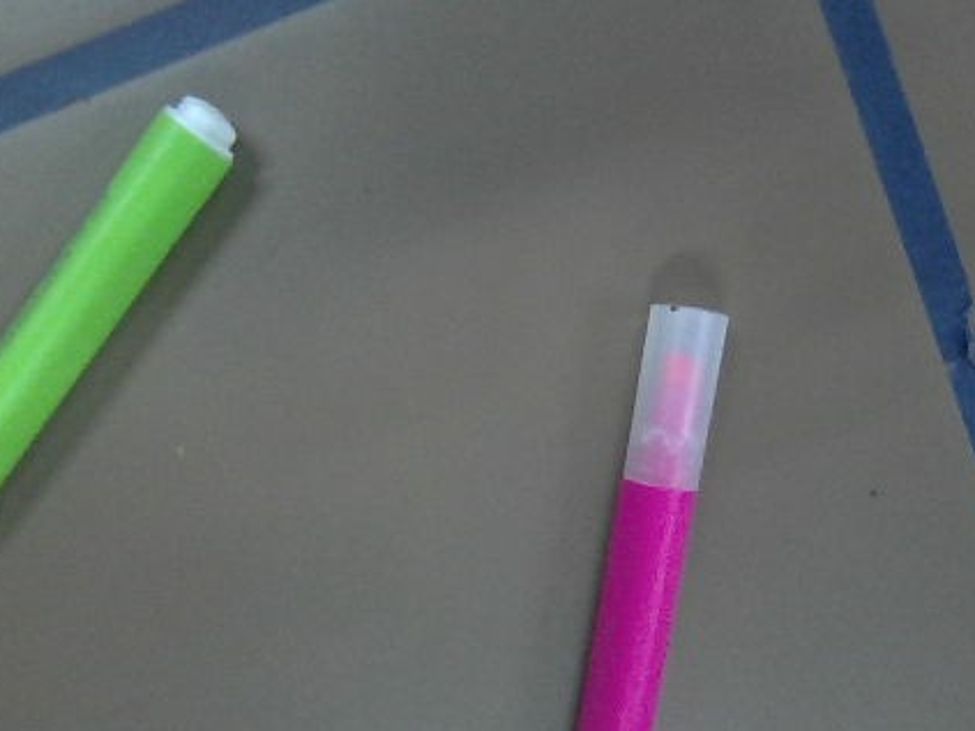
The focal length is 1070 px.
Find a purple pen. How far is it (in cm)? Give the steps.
Pixel: (644, 549)
Endpoints: (597, 620), (670, 633)
Size in pixels = sqrt((670 - 597)^2 + (633 - 620)^2) = 74 px
True size ≈ 1.5 cm
Distance = focal length * true size / size in pixels = 1070 * 1.5 / 74 = 21.7 cm
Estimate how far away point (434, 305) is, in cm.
21.6
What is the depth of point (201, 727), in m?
0.227
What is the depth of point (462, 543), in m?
0.222
